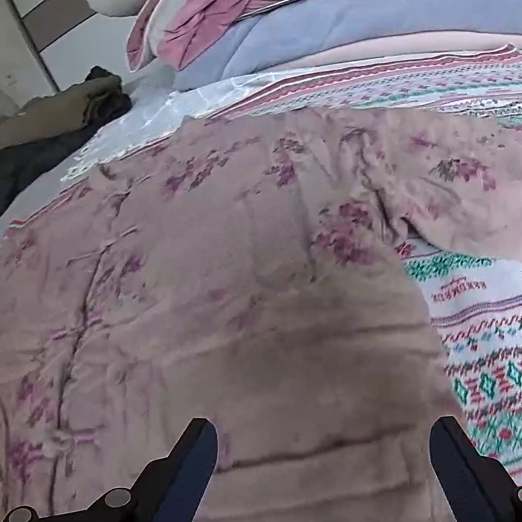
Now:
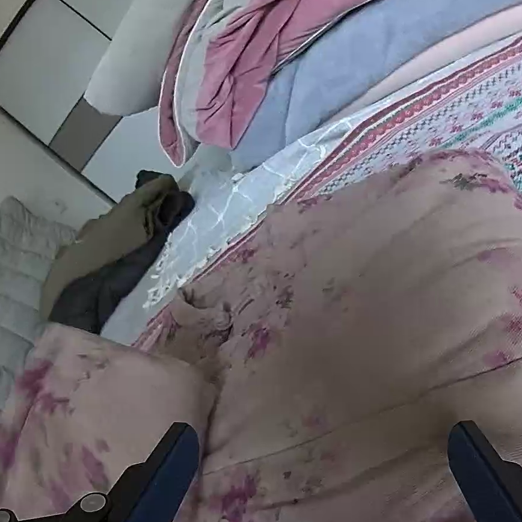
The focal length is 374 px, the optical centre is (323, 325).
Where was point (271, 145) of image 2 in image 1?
[210, 76]
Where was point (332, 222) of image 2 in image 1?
[223, 135]
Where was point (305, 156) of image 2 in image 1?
[232, 92]
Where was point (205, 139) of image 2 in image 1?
[161, 56]
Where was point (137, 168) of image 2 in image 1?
[93, 63]
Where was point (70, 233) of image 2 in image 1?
[12, 105]
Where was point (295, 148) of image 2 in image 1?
[226, 84]
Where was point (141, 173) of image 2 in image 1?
[95, 68]
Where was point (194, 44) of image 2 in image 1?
out of view
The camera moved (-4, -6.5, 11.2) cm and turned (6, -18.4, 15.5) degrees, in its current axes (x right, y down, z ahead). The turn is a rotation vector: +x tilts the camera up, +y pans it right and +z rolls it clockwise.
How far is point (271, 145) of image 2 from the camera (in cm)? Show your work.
Same point in image 1: (210, 76)
Lens distortion: too large to triangulate
Estimated depth: about 50.7 cm
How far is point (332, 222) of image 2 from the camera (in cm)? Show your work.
Same point in image 1: (223, 135)
Lens distortion: too large to triangulate
Estimated depth: about 28.0 cm
